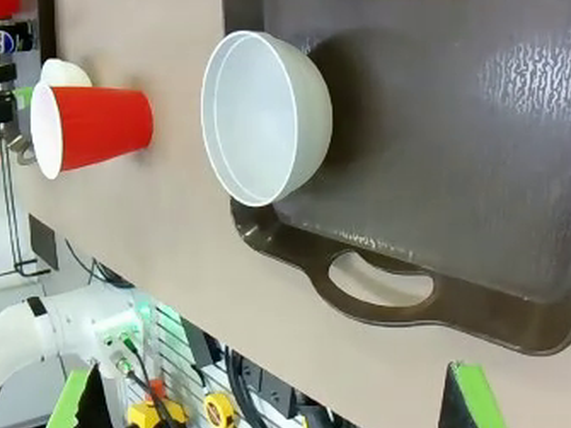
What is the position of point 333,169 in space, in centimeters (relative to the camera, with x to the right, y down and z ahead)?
(3.2, -3.0, 41.5)

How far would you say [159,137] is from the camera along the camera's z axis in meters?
0.617

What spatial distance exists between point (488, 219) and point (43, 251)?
463.9cm

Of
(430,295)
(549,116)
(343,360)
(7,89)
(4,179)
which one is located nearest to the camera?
(549,116)

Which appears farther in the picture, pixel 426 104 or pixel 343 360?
pixel 343 360

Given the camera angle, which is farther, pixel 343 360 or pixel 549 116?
pixel 343 360

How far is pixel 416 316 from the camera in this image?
0.340 m

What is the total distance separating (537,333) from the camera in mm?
289

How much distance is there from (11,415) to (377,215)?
4781mm

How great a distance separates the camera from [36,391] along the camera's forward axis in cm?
444.2

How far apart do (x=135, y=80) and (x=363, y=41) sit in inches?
13.51

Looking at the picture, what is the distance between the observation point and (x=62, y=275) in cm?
454.4

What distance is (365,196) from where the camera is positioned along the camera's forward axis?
0.395 metres

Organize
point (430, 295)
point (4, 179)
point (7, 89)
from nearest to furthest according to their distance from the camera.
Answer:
point (430, 295) < point (7, 89) < point (4, 179)

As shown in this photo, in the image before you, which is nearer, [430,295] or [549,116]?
[549,116]

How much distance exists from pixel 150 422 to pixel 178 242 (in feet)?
1.760

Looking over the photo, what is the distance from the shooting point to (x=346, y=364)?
1.458 feet

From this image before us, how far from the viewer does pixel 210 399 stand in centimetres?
91.9

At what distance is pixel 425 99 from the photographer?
342 mm

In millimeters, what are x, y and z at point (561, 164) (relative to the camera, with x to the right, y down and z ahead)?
(135, -24, 282)

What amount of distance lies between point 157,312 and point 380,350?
69.5 cm

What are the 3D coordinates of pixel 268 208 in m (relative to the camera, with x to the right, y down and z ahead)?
(-0.013, -0.004, 0.475)

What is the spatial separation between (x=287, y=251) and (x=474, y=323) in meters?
0.163
